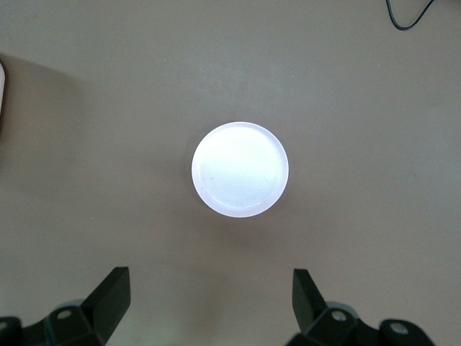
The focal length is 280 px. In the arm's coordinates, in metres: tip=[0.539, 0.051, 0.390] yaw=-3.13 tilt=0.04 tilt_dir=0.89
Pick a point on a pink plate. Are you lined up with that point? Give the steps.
Pink plate: pixel (240, 169)
Spot straight below the gripper: (230, 175)
Offset right in the image: about 0.020 m
Offset up in the image: about 0.010 m
Image right, in the arm's axes = (cos(yaw), sin(yaw)) = (cos(-3.13), sin(-3.13)) = (-1.000, -0.012)
Image up, in the arm's axes = (-sin(yaw), cos(yaw)) = (0.012, -1.000)
Move = offset right * image right + offset up * image up = 0.020 * (-1.000, -0.012) + 0.010 * (0.012, -1.000) = (-0.020, -0.010) m
Target = tip + move = (0.539, 0.051) + (-0.020, -0.010) = (0.519, 0.041) m
Distance to move = sqrt((-0.020)^2 + (-0.010)^2) = 0.022 m
Lined up (within 0.02 m)? 0.022 >= 0.02, so no
